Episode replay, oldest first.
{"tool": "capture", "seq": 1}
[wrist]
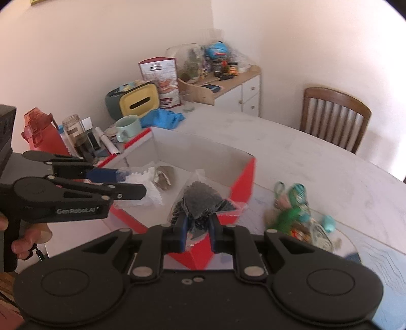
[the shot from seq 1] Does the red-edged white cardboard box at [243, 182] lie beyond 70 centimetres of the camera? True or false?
False.

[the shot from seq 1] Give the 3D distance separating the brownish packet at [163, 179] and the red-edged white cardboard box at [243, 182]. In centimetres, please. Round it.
19 centimetres.

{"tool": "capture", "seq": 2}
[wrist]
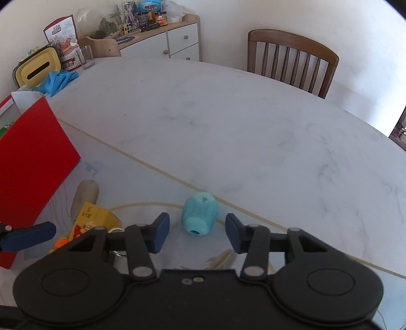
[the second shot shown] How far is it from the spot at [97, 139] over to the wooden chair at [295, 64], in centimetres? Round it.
93 centimetres.

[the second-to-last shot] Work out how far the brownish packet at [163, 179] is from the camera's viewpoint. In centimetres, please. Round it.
42 centimetres.

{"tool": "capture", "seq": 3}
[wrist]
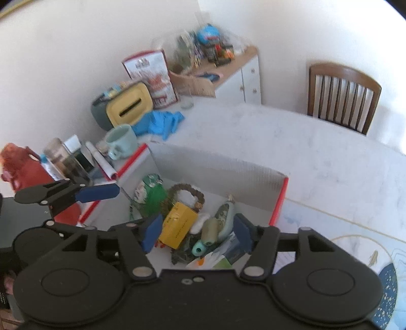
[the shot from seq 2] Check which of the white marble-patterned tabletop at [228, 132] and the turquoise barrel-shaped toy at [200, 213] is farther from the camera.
The white marble-patterned tabletop.

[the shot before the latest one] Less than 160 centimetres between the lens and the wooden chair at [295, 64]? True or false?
True.

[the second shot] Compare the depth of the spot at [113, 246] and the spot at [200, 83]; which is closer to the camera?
The spot at [113, 246].

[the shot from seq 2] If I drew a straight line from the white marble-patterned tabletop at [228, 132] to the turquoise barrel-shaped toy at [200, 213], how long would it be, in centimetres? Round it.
13 centimetres.

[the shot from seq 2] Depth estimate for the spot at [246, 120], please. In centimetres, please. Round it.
25 centimetres.

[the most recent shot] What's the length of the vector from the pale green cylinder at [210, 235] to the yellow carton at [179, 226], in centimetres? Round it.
5 centimetres.

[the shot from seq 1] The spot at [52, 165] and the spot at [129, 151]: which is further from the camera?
The spot at [129, 151].

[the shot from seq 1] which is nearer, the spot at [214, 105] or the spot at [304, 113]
The spot at [214, 105].

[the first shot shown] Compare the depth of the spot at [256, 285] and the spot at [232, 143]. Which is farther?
The spot at [232, 143].

